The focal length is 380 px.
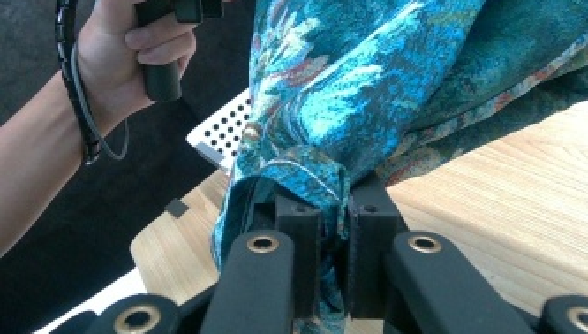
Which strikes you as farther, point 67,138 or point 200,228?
point 200,228

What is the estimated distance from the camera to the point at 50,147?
294mm

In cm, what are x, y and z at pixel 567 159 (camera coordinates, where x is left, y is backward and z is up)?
(-20.7, -29.2, 0.5)

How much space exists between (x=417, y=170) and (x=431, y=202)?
188 millimetres

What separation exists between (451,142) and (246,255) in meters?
0.102

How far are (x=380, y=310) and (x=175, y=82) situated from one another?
0.244m

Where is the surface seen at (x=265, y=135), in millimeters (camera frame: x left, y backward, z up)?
(9, -118, 10)

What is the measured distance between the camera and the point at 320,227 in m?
0.084

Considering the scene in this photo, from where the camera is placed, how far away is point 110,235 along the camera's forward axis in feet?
3.675

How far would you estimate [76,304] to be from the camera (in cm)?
111.9

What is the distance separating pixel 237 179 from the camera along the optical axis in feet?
0.342

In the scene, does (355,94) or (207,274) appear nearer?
(355,94)

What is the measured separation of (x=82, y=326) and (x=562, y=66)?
0.459 m

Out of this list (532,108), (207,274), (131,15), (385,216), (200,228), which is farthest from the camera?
(200,228)

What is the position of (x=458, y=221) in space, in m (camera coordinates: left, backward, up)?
(-0.125, -0.294, -0.041)

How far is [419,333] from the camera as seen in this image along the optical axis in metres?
0.068

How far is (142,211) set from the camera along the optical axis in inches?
45.69

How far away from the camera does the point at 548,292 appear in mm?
228

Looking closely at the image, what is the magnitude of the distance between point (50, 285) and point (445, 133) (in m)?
1.241

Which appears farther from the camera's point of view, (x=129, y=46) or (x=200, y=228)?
(x=200, y=228)

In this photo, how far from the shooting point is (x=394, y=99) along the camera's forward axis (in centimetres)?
9.6

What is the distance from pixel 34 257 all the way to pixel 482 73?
1.212 metres

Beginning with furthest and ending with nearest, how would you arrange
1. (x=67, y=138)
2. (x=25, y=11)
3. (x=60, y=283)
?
(x=60, y=283) → (x=25, y=11) → (x=67, y=138)
